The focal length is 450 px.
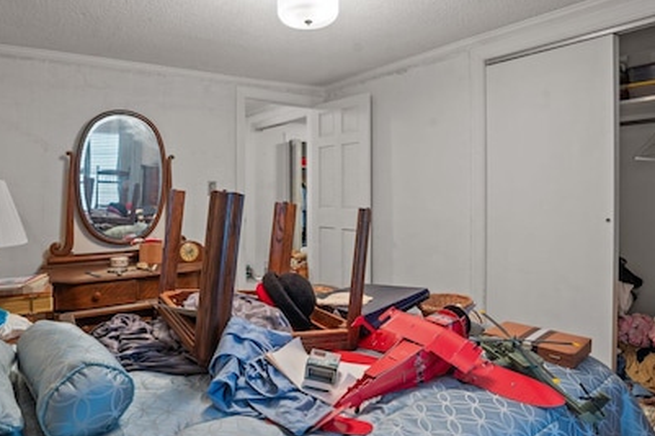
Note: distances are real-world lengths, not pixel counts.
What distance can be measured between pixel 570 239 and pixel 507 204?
46 centimetres

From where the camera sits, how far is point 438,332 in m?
1.39

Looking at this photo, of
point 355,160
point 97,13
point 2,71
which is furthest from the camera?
point 355,160

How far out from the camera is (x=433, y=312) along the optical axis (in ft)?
6.04

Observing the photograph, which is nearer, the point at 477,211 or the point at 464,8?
the point at 464,8

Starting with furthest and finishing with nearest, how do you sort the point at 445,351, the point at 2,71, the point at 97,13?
1. the point at 2,71
2. the point at 97,13
3. the point at 445,351

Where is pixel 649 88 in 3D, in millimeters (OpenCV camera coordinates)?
(1888, -765, 2665)

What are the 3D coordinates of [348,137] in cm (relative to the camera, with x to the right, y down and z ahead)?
(19, -75, 415)

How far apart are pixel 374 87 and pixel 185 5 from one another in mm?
1961

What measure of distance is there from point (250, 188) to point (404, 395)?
3972mm

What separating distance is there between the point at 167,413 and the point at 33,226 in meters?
2.83

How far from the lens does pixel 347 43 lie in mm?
3213

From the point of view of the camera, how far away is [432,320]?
5.12ft

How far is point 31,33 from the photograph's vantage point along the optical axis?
2865 millimetres

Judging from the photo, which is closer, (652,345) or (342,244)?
(652,345)

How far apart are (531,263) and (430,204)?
0.89 m

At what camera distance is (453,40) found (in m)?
3.20

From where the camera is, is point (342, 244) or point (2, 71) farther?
point (342, 244)

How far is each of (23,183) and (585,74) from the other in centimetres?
384

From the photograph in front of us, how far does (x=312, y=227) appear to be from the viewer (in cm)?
454

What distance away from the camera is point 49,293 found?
8.70 feet

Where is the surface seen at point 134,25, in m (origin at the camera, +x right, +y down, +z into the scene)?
(-1.23, -1.23, 2.78)

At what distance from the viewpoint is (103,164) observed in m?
3.46
